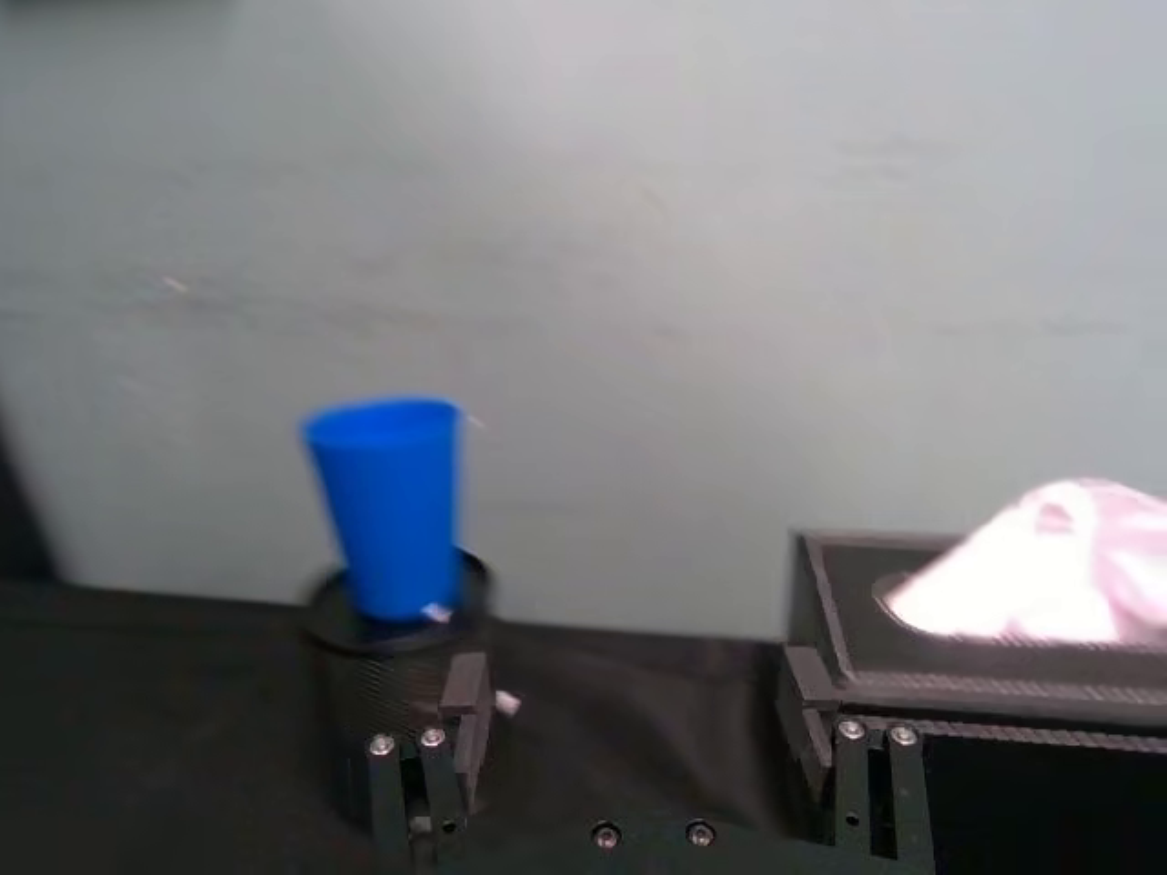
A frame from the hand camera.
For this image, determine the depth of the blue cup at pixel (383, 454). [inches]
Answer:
Approx. 10.5 inches.
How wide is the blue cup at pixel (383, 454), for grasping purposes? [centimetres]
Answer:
Approx. 5.0 centimetres.
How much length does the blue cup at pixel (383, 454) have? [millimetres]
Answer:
Approx. 94 millimetres.
